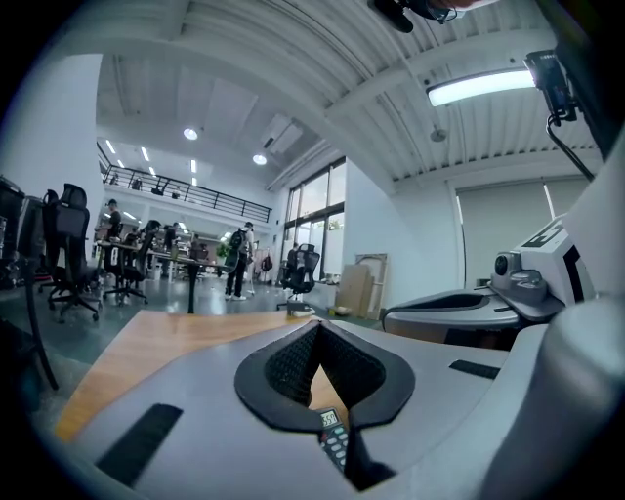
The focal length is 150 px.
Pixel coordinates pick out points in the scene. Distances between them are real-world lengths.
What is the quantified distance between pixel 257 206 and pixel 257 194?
562mm

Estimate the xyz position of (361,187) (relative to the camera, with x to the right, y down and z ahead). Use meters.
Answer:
(1.076, -1.427, 3.330)

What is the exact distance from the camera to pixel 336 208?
4119 mm

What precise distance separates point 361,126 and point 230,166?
574.4 centimetres

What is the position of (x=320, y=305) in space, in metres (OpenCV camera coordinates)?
(0.076, 1.195, 2.902)

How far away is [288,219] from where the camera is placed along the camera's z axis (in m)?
6.093

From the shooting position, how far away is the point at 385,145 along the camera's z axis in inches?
71.12

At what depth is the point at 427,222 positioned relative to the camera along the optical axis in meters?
2.190

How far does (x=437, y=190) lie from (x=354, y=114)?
1.940m

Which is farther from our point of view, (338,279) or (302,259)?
(338,279)

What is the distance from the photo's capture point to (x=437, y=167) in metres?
1.994

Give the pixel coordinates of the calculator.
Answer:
(332, 436)

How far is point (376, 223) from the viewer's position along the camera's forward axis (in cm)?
291.2

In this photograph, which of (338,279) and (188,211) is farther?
(188,211)

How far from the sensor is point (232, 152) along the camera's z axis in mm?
4872

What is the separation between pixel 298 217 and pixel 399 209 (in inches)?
149.02

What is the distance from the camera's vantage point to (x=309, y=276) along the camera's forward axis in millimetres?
2491

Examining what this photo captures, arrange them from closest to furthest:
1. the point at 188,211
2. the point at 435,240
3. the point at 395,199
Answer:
1. the point at 435,240
2. the point at 395,199
3. the point at 188,211
